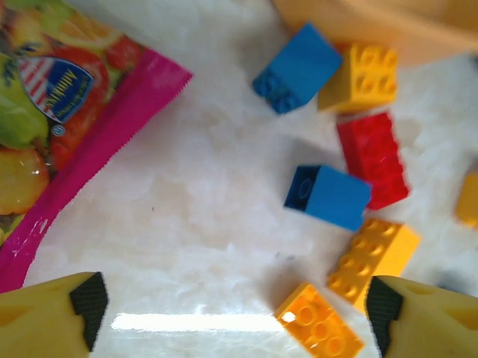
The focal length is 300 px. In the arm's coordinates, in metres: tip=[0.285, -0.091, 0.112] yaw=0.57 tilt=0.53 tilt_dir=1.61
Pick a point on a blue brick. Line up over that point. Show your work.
Blue brick: pixel (328, 195)
Spot straight below the gripper: (192, 234)
Offset right in the picture ≈ 0.077 m
Offset up in the picture ≈ 0.026 m
Picture right, in the arm's axes = (cos(yaw), sin(yaw)) = (cos(0.57), sin(0.57)) = (0.842, 0.540)
Picture up, in the arm's axes = (-sin(yaw), cos(yaw)) = (-0.540, 0.842)
Move = offset right × picture right + offset up × picture up = 0.077 × (0.842, 0.540) + 0.026 × (-0.540, 0.842) = (0.051, 0.063) m
Target = tip + move = (0.285, -0.091) + (0.051, 0.063) = (0.336, -0.028) m
Distance to move = √(0.051² + 0.063²) = 0.081 m
Lined up before moving (within 0.02 m)? 0.081 ≥ 0.02, so no
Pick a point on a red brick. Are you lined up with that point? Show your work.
Red brick: pixel (371, 158)
Spot straight below the gripper: (192, 234)
Offset right in the picture ≈ 0.116 m
Offset up in the picture ≈ 0.049 m
Picture right, in the arm's axes = (cos(yaw), sin(yaw)) = (cos(0.57), sin(0.57)) = (0.842, 0.540)
Picture up, in the arm's axes = (-sin(yaw), cos(yaw)) = (-0.540, 0.842)
Move = offset right × picture right + offset up × picture up = 0.116 × (0.842, 0.540) + 0.049 × (-0.540, 0.842) = (0.071, 0.104) m
Target = tip + move = (0.285, -0.091) + (0.071, 0.104) = (0.356, 0.013) m
Distance to move = √(0.071² + 0.104²) = 0.126 m
Lined up (within 0.02 m)? 0.126 ≥ 0.02, so no
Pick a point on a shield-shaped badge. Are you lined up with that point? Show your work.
Shield-shaped badge: pixel (54, 85)
Spot straight below the gripper: (192, 234)
Offset right in the picture ≈ -0.069 m
Offset up in the picture ≈ 0.079 m
Picture right, in the arm's axes = (cos(yaw), sin(yaw)) = (cos(0.57), sin(0.57)) = (0.842, 0.540)
Picture up, in the arm's axes = (-sin(yaw), cos(yaw)) = (-0.540, 0.842)
Move = offset right × picture right + offset up × picture up = -0.069 × (0.842, 0.540) + 0.079 × (-0.540, 0.842) = (-0.101, 0.029) m
Target = tip + move = (0.285, -0.091) + (-0.101, 0.029) = (0.184, -0.062) m
Distance to move = √((-0.101)² + 0.029²) = 0.105 m
Lined up (within 0.02 m)? 0.105 ≥ 0.02, so no
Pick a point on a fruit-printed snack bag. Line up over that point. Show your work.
Fruit-printed snack bag: pixel (52, 142)
Spot straight below the gripper: (192, 234)
Offset right in the picture ≈ -0.072 m
Offset up in the picture ≈ 0.052 m
Picture right, in the arm's axes = (cos(yaw), sin(yaw)) = (cos(0.57), sin(0.57)) = (0.842, 0.540)
Picture up, in the arm's axes = (-sin(yaw), cos(yaw)) = (-0.540, 0.842)
Move = offset right × picture right + offset up × picture up = -0.072 × (0.842, 0.540) + 0.052 × (-0.540, 0.842) = (-0.089, 0.005) m
Target = tip + move = (0.285, -0.091) + (-0.089, 0.005) = (0.196, -0.086) m
Distance to move = √((-0.089)² + 0.005²) = 0.089 m
Lined up before moving (within 0.02 m)? 0.089 ≥ 0.02, so no
